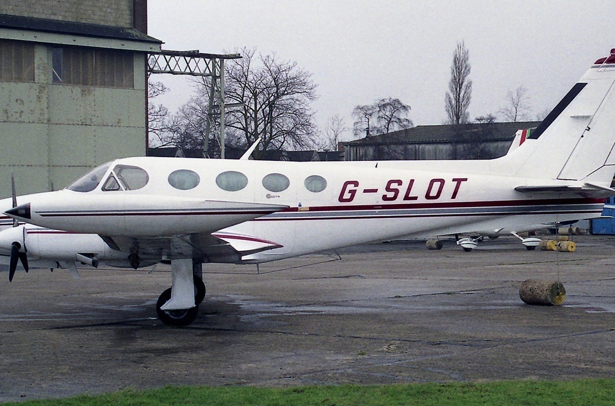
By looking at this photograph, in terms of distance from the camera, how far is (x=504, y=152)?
68.6 m

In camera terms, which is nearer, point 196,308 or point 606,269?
point 196,308

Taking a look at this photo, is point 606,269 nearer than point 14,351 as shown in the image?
No

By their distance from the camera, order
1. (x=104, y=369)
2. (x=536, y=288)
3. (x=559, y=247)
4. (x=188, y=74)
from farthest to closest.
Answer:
(x=188, y=74)
(x=559, y=247)
(x=536, y=288)
(x=104, y=369)

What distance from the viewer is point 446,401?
7.47m

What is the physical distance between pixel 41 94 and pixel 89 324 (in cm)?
3078

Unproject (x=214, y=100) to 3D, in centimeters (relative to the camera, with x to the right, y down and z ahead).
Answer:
(-708, -784, 5940)

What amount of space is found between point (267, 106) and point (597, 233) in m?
24.7

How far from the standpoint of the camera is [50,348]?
10808mm

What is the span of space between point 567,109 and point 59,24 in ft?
110

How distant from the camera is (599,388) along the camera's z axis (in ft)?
26.0

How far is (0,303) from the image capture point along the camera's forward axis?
16.1 meters

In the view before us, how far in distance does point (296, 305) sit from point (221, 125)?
28.5 m

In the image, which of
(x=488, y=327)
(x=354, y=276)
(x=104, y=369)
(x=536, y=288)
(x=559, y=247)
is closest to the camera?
(x=104, y=369)

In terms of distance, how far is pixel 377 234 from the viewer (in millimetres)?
14516

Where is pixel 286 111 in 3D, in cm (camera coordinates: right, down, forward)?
(-159, -674, 5765)

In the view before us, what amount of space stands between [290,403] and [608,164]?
1013 cm

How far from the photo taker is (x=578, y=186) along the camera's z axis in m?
14.4

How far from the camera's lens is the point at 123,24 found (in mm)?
45190

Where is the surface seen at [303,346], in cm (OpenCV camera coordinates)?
(-6, 198, 1079)

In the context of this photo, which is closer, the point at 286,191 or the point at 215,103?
the point at 286,191

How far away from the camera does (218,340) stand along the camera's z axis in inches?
451

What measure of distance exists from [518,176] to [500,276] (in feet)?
20.5
